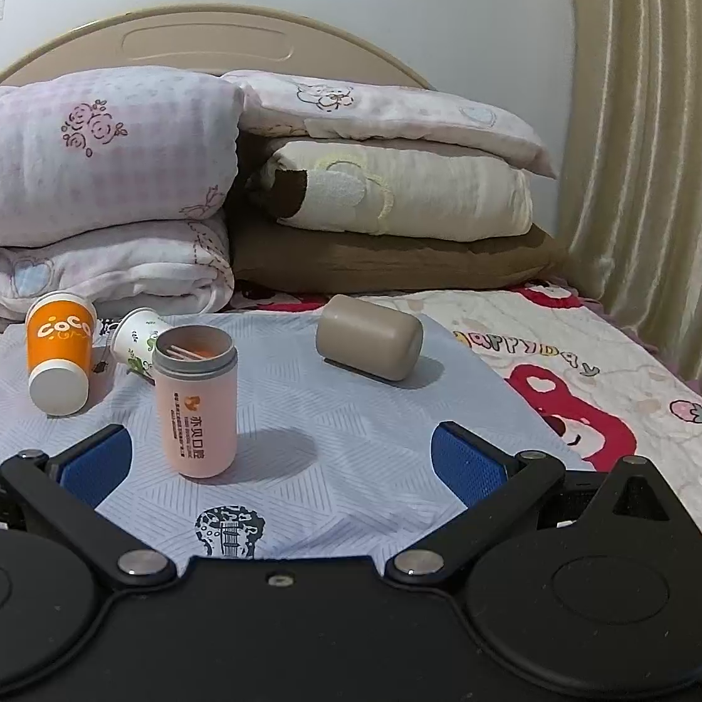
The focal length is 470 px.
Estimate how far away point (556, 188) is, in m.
1.217
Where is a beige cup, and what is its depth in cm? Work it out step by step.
Position in the image: (367, 344)
Opposite edges: (317, 325), (420, 354)
Size in the image = sqrt((420 - 317)^2 + (354 - 325)^2) = 107 px
Actual size: about 11.6 cm
Distance from the camera = focal length * actual size / size in the image = 470 * 11.6 / 107 = 51.0 cm
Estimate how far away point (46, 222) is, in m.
0.531
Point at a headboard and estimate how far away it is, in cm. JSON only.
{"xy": [205, 34], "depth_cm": 91.3}
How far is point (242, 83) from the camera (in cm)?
63.9
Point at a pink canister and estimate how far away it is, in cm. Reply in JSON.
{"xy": [196, 400], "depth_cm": 31.0}
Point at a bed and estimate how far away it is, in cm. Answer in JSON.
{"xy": [600, 363], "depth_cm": 59.8}
